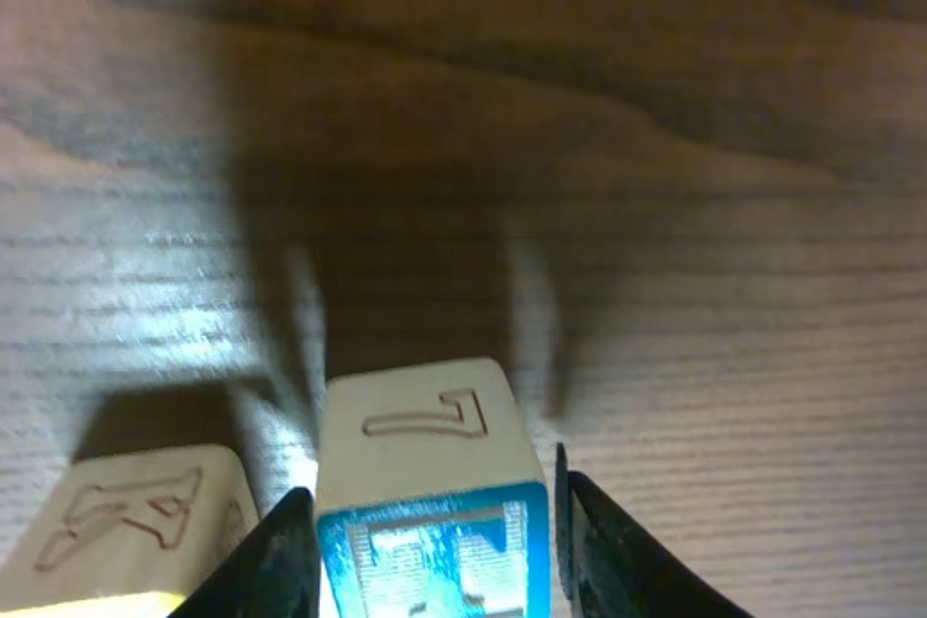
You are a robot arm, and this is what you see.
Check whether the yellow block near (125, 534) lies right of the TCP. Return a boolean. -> false
